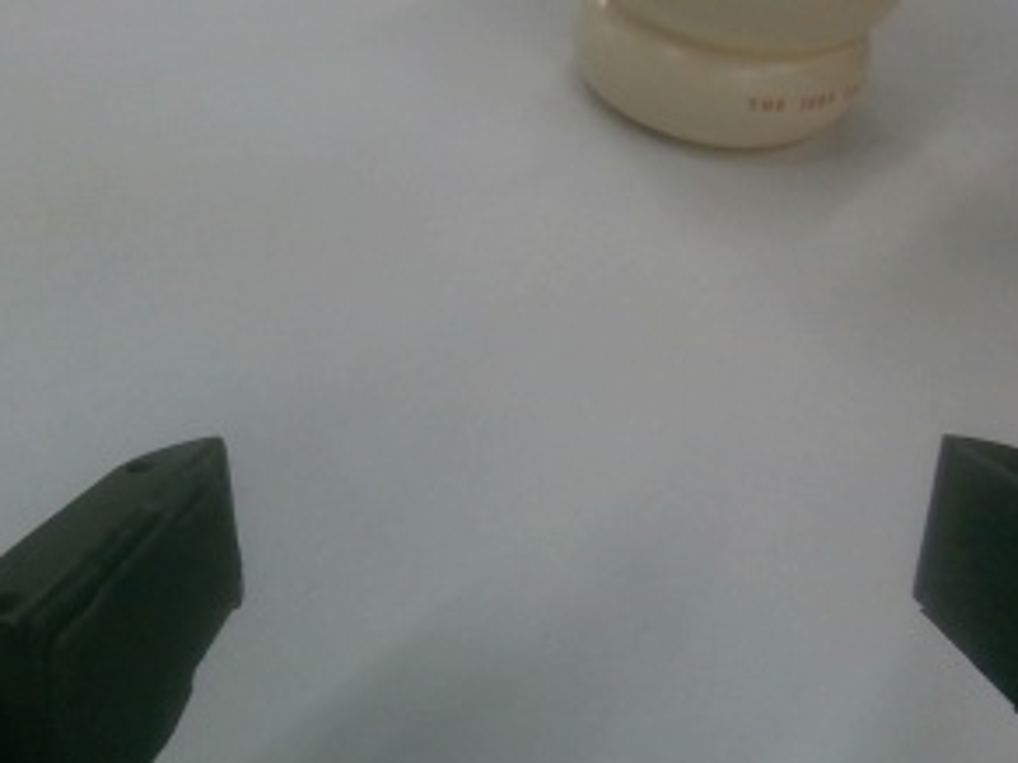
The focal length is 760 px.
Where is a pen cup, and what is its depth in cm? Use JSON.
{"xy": [729, 82], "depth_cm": 23.1}
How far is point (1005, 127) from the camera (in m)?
0.283
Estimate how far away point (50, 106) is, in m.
0.241
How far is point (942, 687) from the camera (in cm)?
14.2
